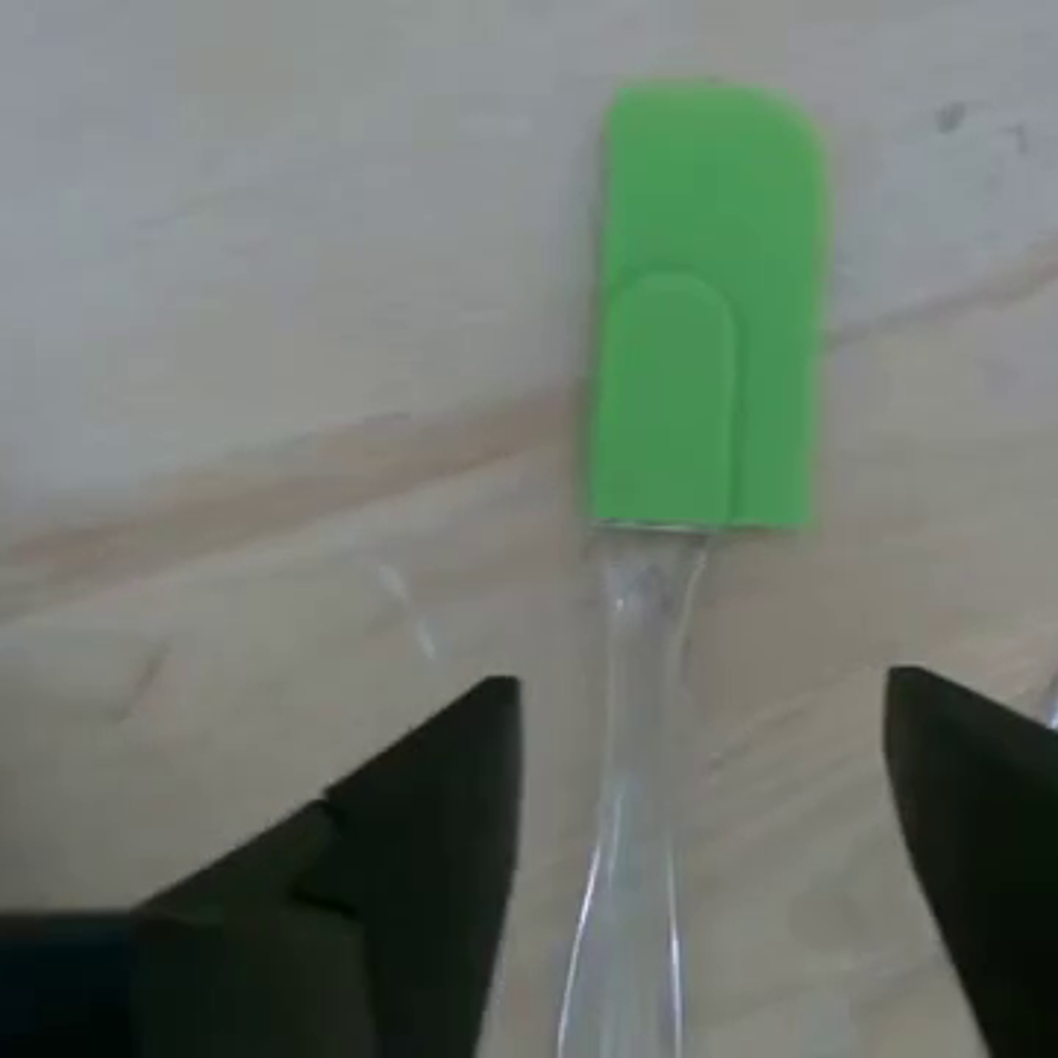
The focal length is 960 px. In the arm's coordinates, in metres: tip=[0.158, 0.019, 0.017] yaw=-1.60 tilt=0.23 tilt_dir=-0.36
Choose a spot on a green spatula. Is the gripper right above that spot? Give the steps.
Green spatula: pixel (706, 310)
Going straight down, the gripper lands at: (656, 632)
Error right in the image: about 0.007 m
Error up in the image: about 0.048 m
Image right, in the arm's axes = (cos(yaw), sin(yaw)) = (cos(-1.60), sin(-1.60)) = (-0.029, -1.000)
Image up, in the arm's axes = (-sin(yaw), cos(yaw)) = (1.000, -0.029)
Move = error right * image right + error up * image up = 0.007 * (-0.029, -1.000) + 0.048 * (1.000, -0.029) = (0.048, -0.008) m
Target = tip + move = (0.158, 0.019) + (0.048, -0.008) = (0.206, 0.011) m
Length of the move = sqrt(0.048^2 + (-0.008)^2) = 0.049 m
Lined up (within 0.02 m)? 0.049 >= 0.02, so no
